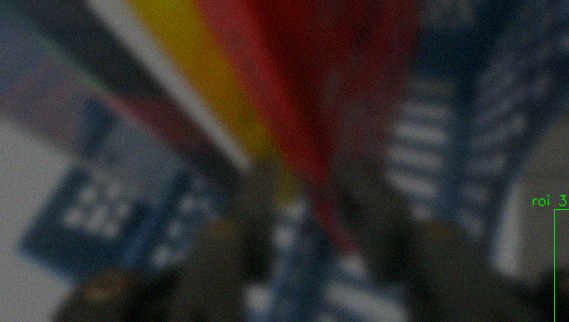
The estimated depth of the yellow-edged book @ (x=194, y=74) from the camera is 0.113 meters.
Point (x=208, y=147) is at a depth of 0.166 meters.
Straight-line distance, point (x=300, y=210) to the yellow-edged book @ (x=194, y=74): 0.153 meters.
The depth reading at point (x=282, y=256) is 0.223 meters.
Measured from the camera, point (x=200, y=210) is 0.205 meters away.
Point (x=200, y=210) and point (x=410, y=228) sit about 0.163 meters from each other.
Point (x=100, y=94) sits 0.114 meters from the camera.
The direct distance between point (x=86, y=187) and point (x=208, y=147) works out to 0.114 meters.
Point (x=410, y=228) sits 0.070 meters from the camera.
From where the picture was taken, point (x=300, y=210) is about 0.238 meters away.
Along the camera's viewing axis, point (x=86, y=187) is 0.211 meters out.
